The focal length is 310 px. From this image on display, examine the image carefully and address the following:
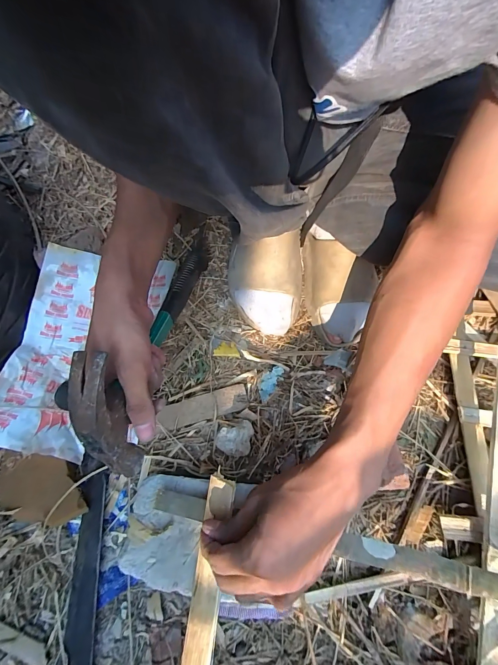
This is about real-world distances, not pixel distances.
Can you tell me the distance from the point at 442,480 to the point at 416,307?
24.1 cm

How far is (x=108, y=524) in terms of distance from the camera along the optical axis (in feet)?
1.262

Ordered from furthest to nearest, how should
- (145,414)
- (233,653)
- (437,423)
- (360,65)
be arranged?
(437,423) > (233,653) > (145,414) > (360,65)

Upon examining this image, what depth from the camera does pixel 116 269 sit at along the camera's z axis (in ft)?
0.930

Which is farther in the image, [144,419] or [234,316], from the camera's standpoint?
[234,316]

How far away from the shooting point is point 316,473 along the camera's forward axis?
0.249 meters

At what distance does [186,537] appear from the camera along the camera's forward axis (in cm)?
32.3

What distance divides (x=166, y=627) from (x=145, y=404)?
0.278m

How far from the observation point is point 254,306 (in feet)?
1.485

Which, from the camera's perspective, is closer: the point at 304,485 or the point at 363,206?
the point at 304,485

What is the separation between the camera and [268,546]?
0.223 meters

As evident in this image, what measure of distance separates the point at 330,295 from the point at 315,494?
25.7cm

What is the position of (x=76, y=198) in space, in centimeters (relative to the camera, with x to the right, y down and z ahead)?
(-31.6, -24.6, 56.5)

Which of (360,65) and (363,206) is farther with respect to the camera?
(363,206)

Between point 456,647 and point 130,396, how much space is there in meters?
0.418

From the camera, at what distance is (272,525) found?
0.230m

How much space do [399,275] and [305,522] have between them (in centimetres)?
22.3

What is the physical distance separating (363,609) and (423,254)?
1.228 feet

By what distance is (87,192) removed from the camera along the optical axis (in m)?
0.572

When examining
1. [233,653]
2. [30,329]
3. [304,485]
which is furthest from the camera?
[30,329]

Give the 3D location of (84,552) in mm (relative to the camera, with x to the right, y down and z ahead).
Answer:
(-196, 262, 368)

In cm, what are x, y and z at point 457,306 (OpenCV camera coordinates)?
(17.5, -2.2, 25.9)

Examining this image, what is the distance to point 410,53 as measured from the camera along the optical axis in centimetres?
15.6
